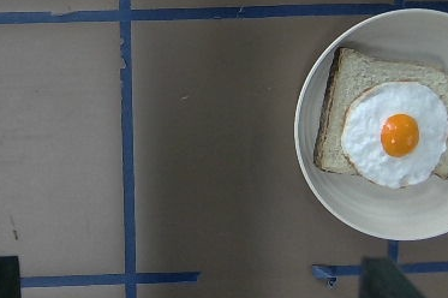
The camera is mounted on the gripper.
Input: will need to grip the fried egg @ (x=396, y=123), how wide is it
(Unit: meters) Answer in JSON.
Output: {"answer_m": 0.092}
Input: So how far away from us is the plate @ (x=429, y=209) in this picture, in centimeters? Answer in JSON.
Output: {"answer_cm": 49.2}
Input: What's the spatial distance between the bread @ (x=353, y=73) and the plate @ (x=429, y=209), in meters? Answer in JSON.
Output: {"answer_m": 0.143}
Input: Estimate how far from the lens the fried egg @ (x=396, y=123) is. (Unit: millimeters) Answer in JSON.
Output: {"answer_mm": 465}
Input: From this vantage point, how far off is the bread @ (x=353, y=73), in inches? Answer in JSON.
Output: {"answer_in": 18.5}
